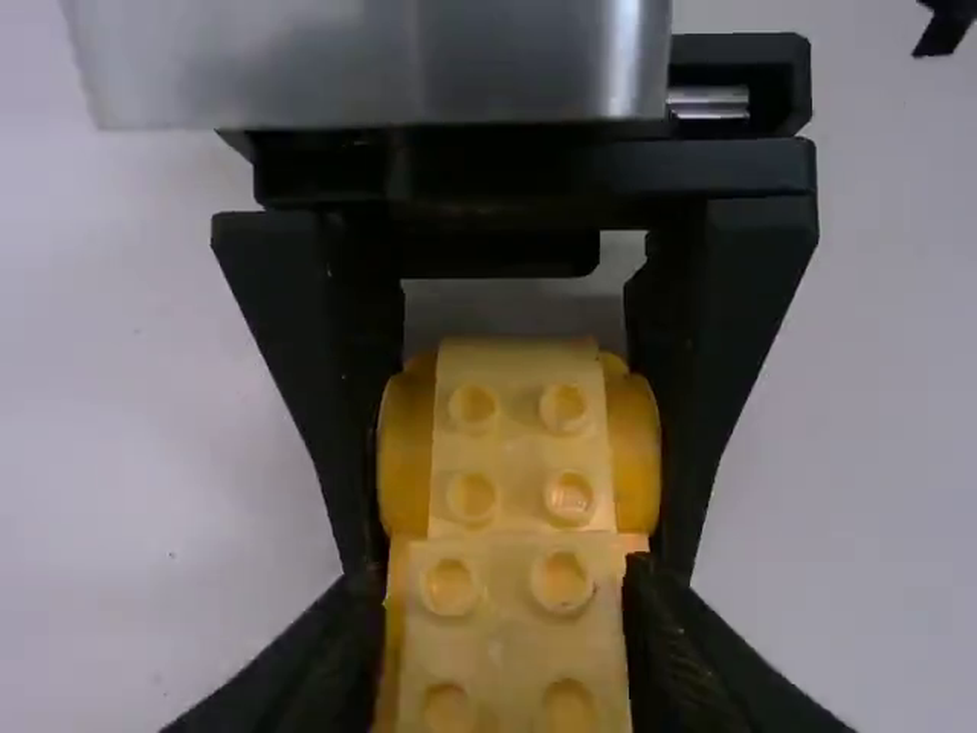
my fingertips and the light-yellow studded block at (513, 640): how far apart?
Around 13 mm
